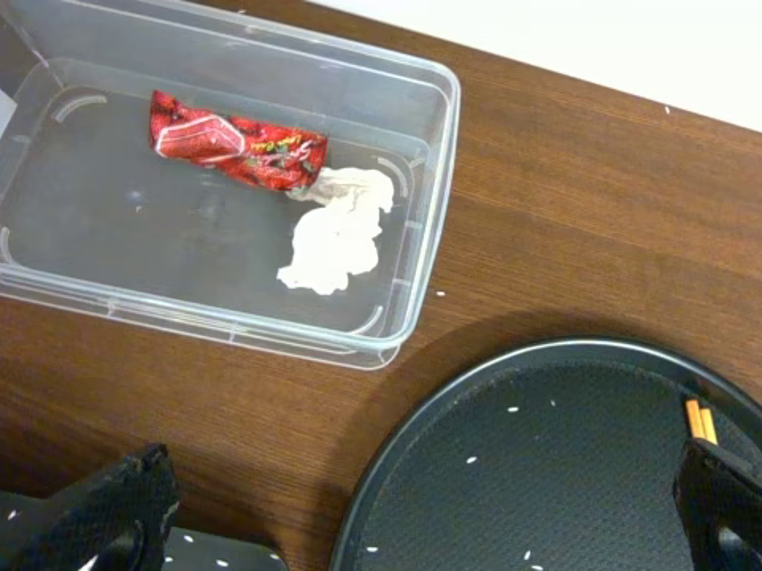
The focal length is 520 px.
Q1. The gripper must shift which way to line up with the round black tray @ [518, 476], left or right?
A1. right

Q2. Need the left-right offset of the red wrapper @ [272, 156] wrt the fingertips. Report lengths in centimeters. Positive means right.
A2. -11.7

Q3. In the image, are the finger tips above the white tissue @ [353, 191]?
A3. no

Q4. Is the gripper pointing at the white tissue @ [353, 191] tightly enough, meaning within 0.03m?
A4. no

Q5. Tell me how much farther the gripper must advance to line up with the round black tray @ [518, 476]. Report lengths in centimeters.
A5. 19.3

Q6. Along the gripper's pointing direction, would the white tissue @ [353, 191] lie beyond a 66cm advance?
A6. no

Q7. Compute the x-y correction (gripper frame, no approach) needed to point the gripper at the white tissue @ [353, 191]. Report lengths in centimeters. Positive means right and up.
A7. -5.6, -3.0

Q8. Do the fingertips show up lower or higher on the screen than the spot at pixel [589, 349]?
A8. lower

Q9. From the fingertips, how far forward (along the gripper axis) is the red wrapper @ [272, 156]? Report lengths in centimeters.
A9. 31.3

